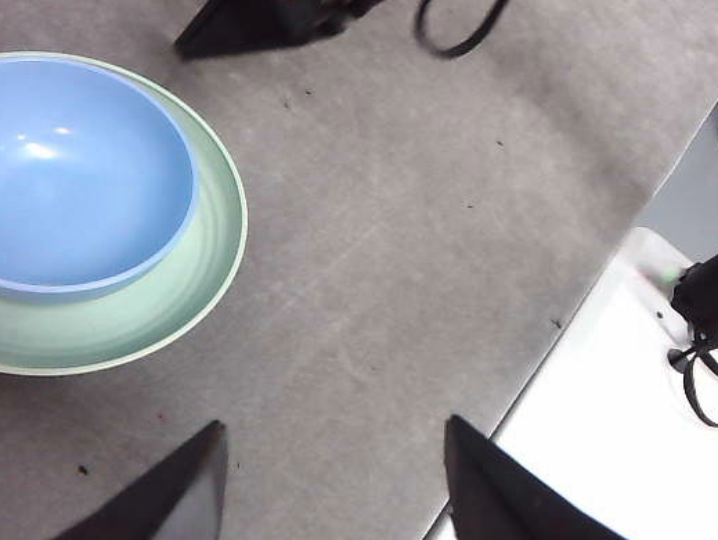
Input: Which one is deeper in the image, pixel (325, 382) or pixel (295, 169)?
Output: pixel (295, 169)
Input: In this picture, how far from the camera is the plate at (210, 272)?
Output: 0.326 metres
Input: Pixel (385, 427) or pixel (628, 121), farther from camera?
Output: pixel (628, 121)
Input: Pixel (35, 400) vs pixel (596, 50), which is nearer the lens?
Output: pixel (35, 400)
